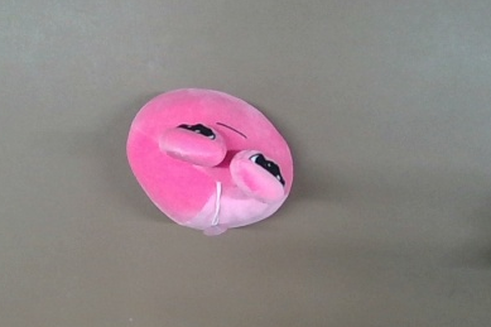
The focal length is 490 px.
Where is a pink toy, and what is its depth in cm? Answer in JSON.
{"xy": [207, 158], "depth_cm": 43.6}
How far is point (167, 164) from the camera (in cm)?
48.8
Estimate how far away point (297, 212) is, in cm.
60.6
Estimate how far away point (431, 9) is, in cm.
54.3
